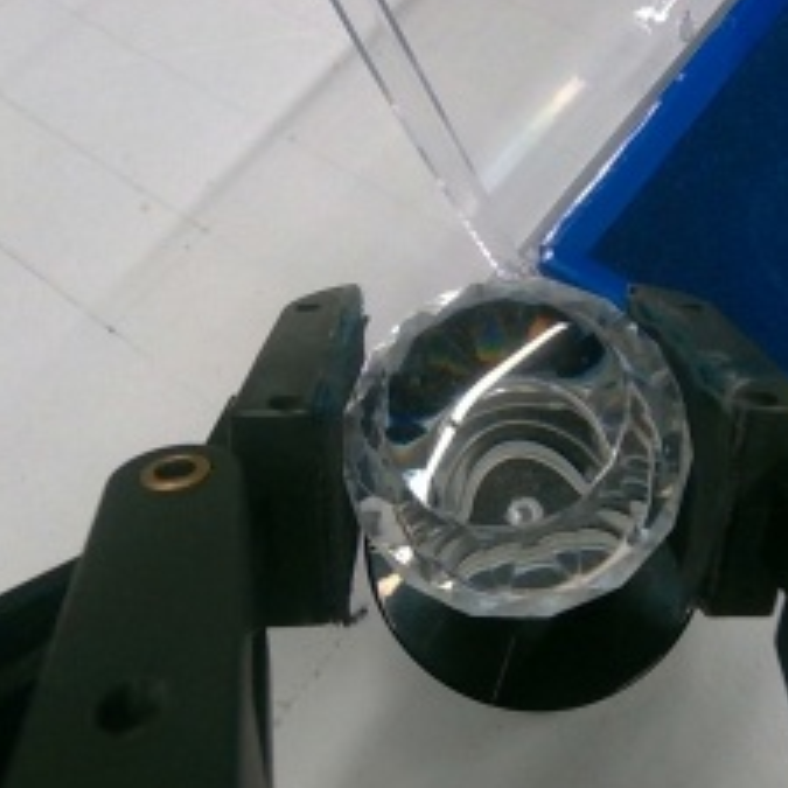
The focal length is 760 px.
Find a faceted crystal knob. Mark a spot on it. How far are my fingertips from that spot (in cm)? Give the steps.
Where the fingertips would meet: pixel (489, 367), depth ~ 10.8 cm
Faceted crystal knob: pixel (520, 450), depth ~ 9.5 cm
Ahead = object depth - fingertip depth = 9.5 - 10.8 = -1.3 cm
Right of the fingertips ~ 0.3 cm
Down from the fingertips ~ 1.1 cm
Straight-line distance = sqrt(ahead**2 + right**2 + down**2) = sqrt((-1.3)**2 + 0.3**2 + 1.1**2) = 1.7 cm
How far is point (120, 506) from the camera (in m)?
0.072
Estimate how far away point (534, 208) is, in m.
0.163
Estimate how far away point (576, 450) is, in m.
0.094
